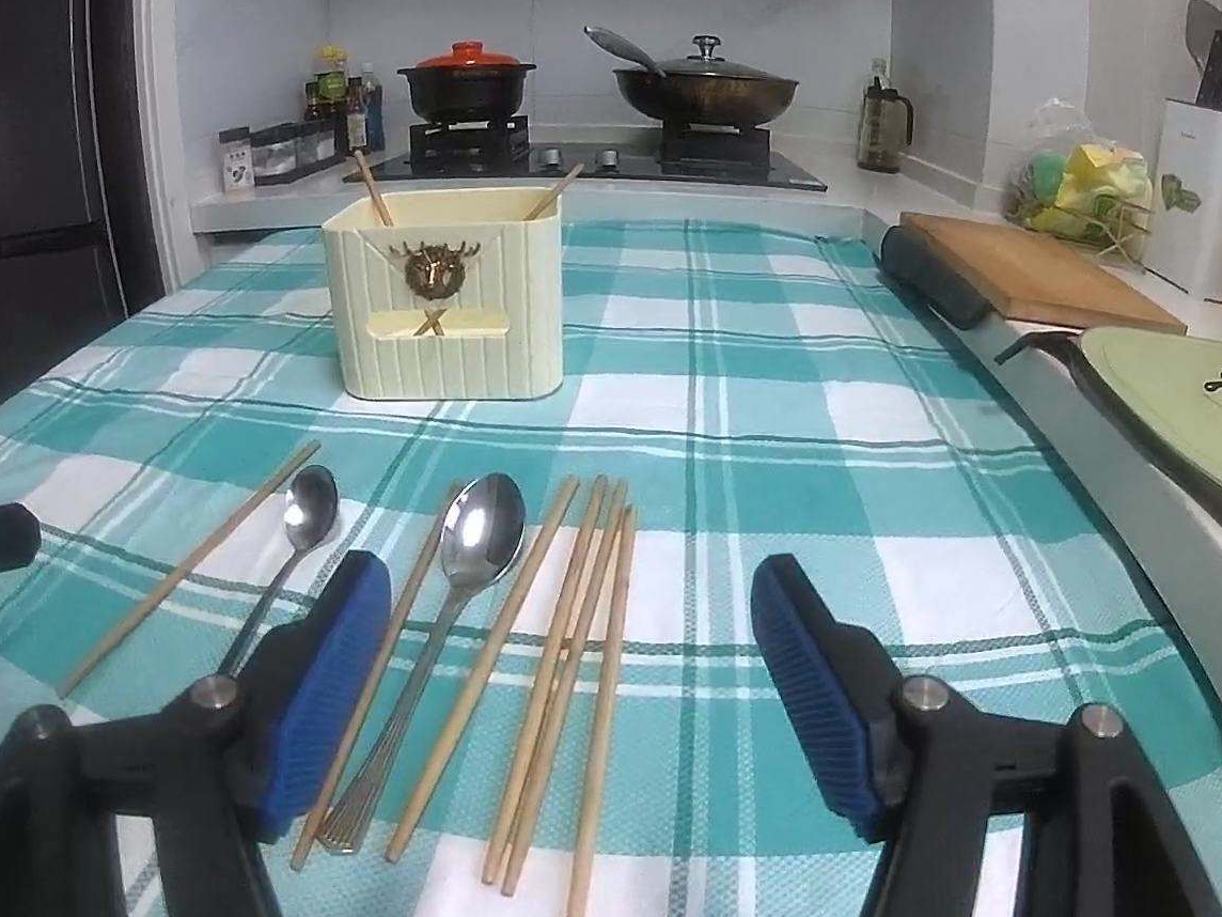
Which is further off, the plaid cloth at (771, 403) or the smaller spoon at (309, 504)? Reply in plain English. The plaid cloth lies farther out.
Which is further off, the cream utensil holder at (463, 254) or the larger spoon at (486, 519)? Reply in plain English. The cream utensil holder lies farther out.
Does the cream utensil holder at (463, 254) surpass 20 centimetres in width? no
